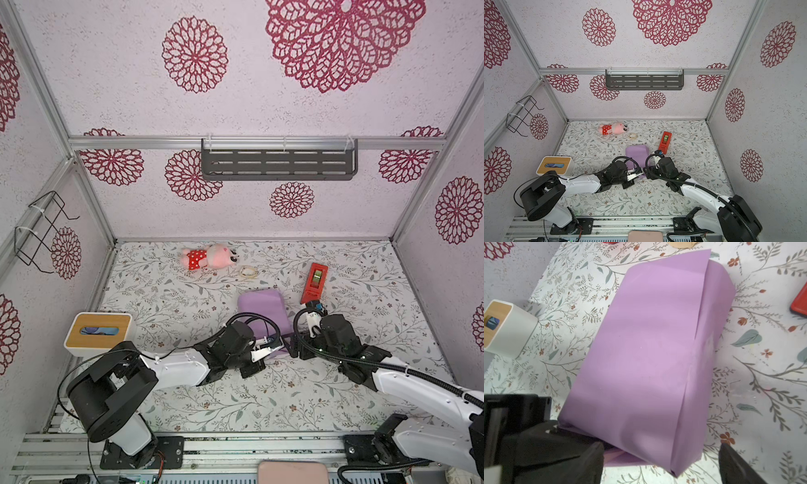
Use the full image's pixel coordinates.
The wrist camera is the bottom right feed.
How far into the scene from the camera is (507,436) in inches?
4.97

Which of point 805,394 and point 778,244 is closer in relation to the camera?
point 805,394

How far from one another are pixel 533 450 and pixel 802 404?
0.790ft

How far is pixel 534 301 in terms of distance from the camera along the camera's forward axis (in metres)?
0.53

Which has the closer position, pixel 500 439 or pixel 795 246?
pixel 500 439

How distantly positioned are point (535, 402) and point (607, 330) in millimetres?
100

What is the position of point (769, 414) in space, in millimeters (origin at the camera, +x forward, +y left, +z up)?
(145, -128, -50)

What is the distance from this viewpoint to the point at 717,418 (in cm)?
16.8

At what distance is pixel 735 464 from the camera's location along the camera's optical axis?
2.71 inches

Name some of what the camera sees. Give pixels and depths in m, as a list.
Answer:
- paper (644, 350): 0.144 m

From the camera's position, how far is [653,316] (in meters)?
0.15

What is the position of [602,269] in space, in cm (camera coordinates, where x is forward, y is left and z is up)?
(39.8, 10.4, 22.0)

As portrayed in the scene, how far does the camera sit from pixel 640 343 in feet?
0.49

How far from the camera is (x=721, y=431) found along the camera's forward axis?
162mm

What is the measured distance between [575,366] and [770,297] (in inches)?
13.35

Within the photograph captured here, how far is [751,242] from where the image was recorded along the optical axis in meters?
0.22

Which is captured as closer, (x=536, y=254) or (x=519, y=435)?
(x=519, y=435)

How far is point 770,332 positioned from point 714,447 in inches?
5.58
